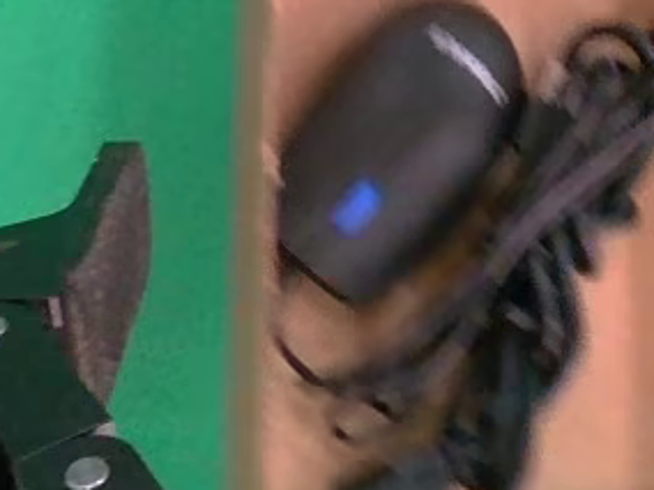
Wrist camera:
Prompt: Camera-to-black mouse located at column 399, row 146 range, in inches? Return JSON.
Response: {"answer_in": 11.9}

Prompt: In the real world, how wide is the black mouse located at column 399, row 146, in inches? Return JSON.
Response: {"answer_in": 2.4}

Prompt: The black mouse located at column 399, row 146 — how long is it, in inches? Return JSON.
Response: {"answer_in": 4.0}

